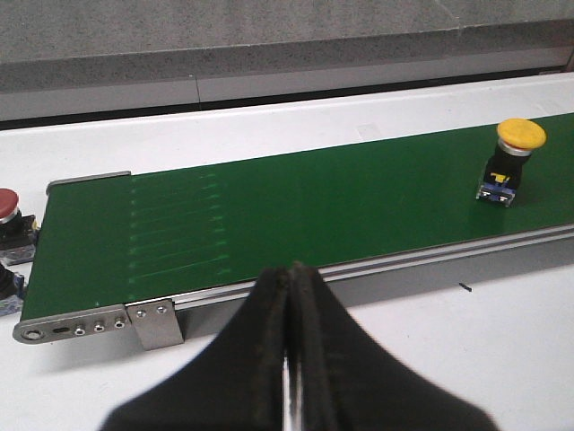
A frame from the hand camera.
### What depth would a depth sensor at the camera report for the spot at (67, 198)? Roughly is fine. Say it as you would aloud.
Four hundred fifteen millimetres

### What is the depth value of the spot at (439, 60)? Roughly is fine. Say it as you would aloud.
Six hundred fifty-three millimetres

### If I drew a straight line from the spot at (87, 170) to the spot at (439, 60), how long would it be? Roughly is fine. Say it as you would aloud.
Five hundred eleven millimetres

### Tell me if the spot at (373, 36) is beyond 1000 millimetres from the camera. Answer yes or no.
No

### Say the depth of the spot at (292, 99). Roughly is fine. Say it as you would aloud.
Six hundred sixty-one millimetres

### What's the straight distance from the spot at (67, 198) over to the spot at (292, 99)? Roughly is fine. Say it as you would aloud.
Three hundred fifty-eight millimetres

